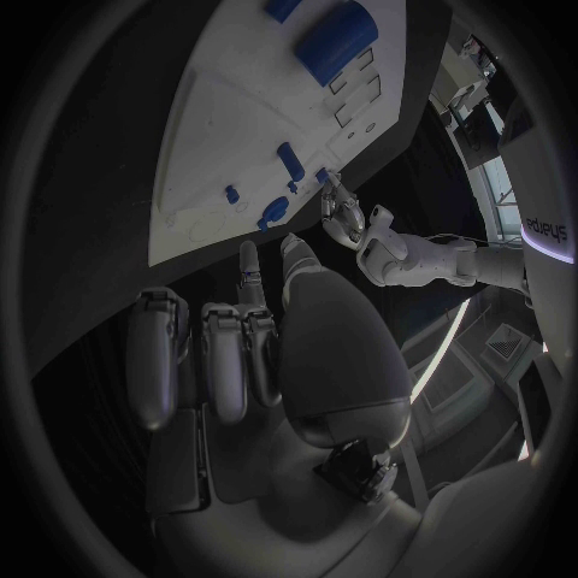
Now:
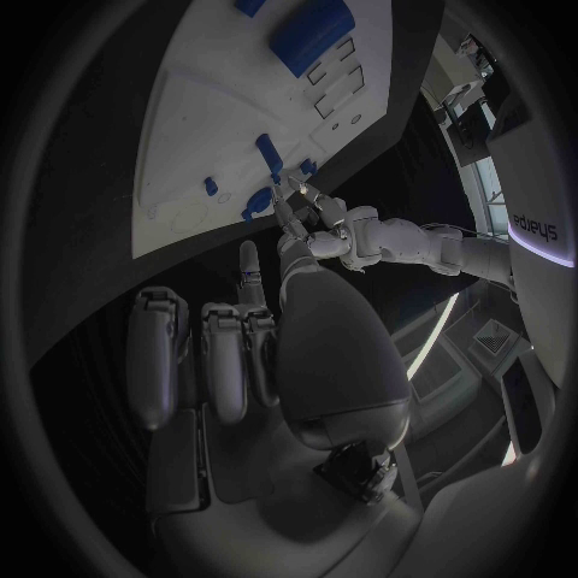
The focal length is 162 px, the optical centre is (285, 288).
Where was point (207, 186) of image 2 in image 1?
[229, 194]
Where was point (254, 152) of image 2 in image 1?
[275, 161]
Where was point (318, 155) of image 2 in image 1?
[333, 164]
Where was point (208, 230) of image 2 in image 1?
[225, 239]
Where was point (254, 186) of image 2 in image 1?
[272, 195]
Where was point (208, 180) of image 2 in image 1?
[230, 188]
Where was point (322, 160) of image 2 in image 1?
[336, 169]
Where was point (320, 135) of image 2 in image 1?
[336, 144]
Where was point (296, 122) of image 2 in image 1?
[315, 131]
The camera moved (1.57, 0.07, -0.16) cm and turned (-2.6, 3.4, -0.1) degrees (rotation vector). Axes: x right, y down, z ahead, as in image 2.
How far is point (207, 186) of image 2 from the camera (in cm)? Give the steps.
Same point in image 1: (229, 194)
Lens distortion: too large to triangulate
Estimated depth ≈ 15.5 cm
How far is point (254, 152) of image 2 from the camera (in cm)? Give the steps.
Same point in image 1: (275, 161)
Lens distortion: too large to triangulate
Estimated depth ≈ 16.8 cm
